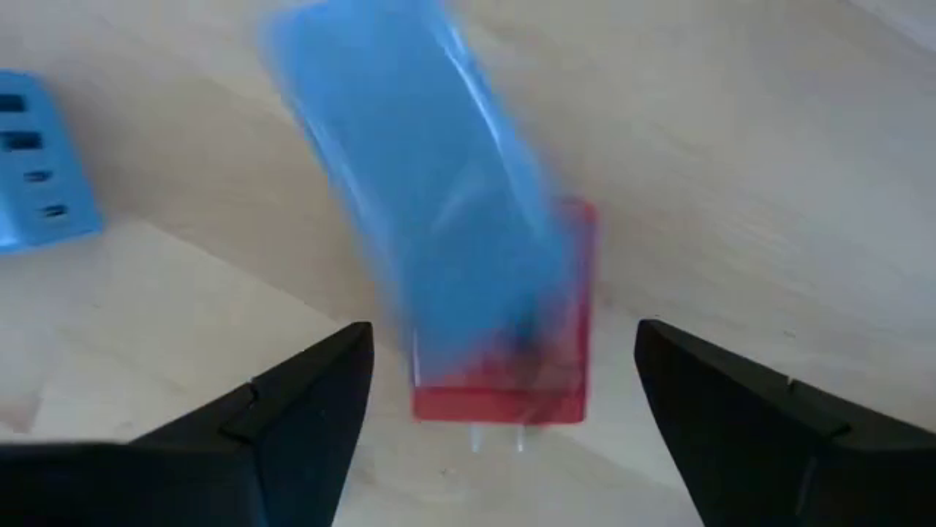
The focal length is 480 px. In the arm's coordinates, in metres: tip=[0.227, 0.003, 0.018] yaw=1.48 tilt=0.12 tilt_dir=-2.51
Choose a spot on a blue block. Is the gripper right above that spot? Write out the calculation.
Blue block: at (50, 214)
Where the gripper would land: (510, 299)
Offset right in the picture ~ -0.124 m
Offset up in the picture ~ 0.025 m
Picture right, in the arm's axes = (cos(yaw), sin(yaw)) = (cos(1.48), sin(1.48)) = (0.091, 0.996)
Picture up, in the arm's axes = (-sin(yaw), cos(yaw)) = (-0.996, 0.091)
Move = offset right * picture right + offset up * picture up = -0.124 * (0.091, 0.996) + 0.025 * (-0.996, 0.091) = (-0.036, -0.121) m
Target = tip + move = (0.227, 0.003) + (-0.036, -0.121) = (0.191, -0.118) m
Distance to move = sqrt((-0.036)**2 + (-0.121)**2) = 0.126 m
Lined up (within 0.02 m)? 0.126 >= 0.02, so no
